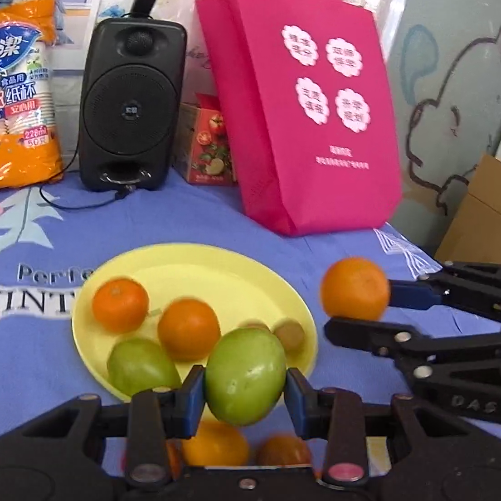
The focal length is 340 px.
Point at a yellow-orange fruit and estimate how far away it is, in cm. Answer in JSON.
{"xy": [214, 442], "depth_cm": 16.2}
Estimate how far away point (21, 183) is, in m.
0.35
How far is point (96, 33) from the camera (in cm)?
28.2
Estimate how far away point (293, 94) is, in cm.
39.1
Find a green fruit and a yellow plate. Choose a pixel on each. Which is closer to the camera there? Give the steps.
Green fruit: at (245, 374), depth ≈ 13.1 cm
Yellow plate: at (187, 269), depth ≈ 31.3 cm
Depths: 13.1 < 31.3
Answer: green fruit
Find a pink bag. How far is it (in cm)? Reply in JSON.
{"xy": [305, 111], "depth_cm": 40.5}
